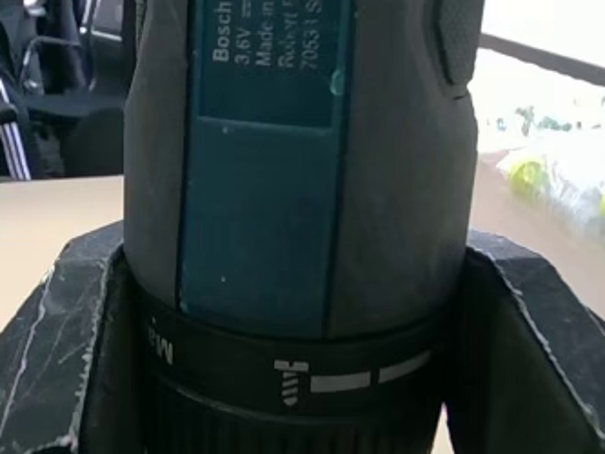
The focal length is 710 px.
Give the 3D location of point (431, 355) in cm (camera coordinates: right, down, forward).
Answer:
(1.3, 1.3, 7.9)

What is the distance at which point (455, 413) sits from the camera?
8.6cm

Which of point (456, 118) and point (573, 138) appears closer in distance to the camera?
point (456, 118)

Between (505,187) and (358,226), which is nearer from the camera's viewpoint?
(358,226)

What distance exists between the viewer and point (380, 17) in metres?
0.061

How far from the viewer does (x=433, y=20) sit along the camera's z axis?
0.063 meters

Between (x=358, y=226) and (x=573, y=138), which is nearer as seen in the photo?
(x=358, y=226)

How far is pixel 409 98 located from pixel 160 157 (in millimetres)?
24

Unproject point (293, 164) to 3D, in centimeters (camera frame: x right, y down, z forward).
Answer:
(-0.1, -0.6, 6.5)

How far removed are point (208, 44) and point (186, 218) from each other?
0.017 m

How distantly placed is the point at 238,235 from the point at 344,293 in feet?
0.037

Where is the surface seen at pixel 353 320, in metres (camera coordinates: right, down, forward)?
(0.005, 0.009, 0.070)

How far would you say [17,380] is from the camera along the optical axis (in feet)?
0.202

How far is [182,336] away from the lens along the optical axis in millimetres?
73

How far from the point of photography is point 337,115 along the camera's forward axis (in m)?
0.063

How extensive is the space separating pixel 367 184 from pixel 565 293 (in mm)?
24

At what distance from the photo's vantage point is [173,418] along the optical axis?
3.09 inches

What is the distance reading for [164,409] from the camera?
7.9cm

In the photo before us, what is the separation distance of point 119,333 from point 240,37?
0.031 meters

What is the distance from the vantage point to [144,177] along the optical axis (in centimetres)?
7.0
